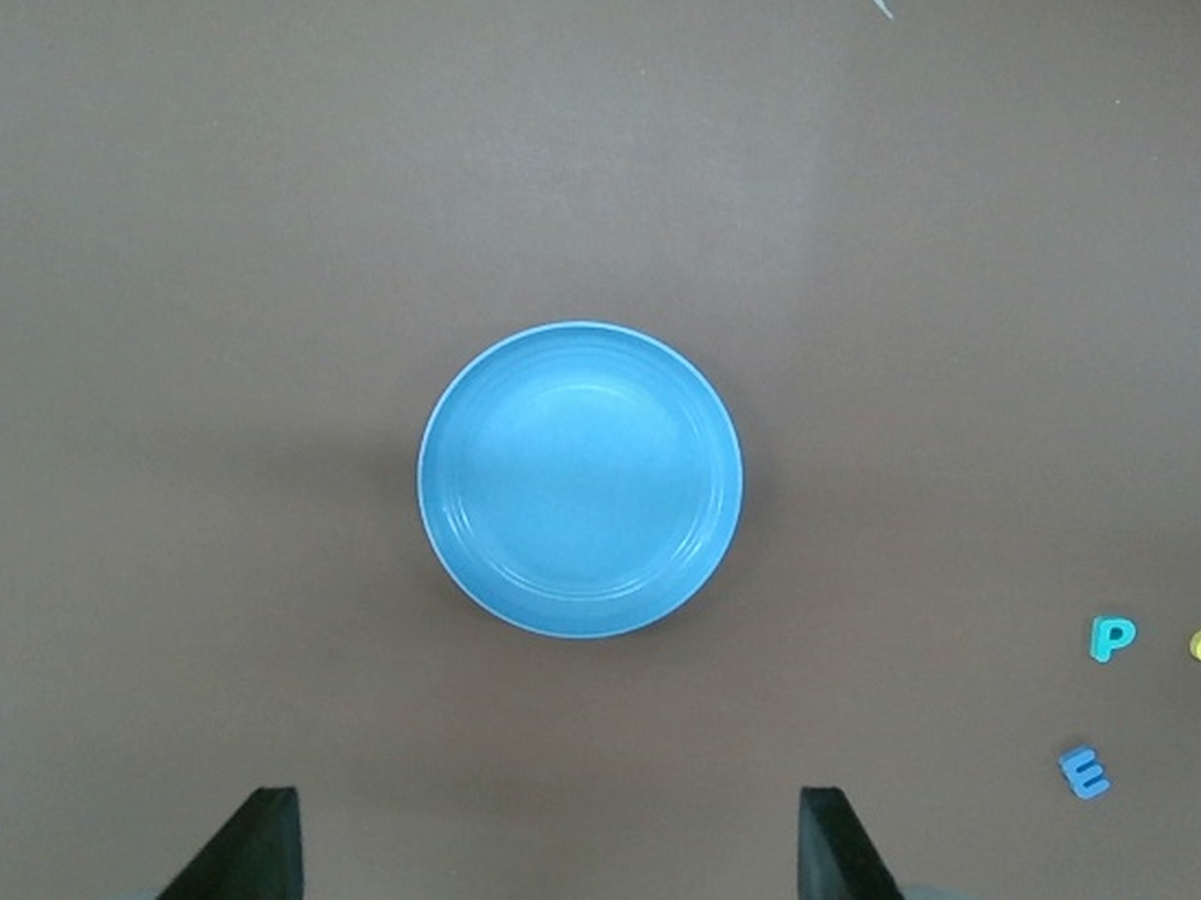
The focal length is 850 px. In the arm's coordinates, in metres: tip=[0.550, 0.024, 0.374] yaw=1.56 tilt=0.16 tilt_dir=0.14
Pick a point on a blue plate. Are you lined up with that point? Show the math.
Blue plate: at (581, 470)
Where the gripper would land: (573, 437)
Error right in the image ≈ 0.004 m
Error up in the image ≈ -0.021 m
Image right, in the arm's axes = (cos(yaw), sin(yaw)) = (cos(1.56), sin(1.56)) = (0.011, 1.000)
Image up, in the arm's axes = (-sin(yaw), cos(yaw)) = (-1.000, 0.011)
Move = error right * image right + error up * image up = 0.004 * (0.011, 1.000) + (-0.021) * (-1.000, 0.011) = (0.021, 0.004) m
Goal = tip + move = (0.550, 0.024) + (0.021, 0.004) = (0.571, 0.028) m
Length of the move = sqrt(0.021^2 + 0.004^2) = 0.021 m
Lined up (within 0.02 m)? 0.021 >= 0.02, so no
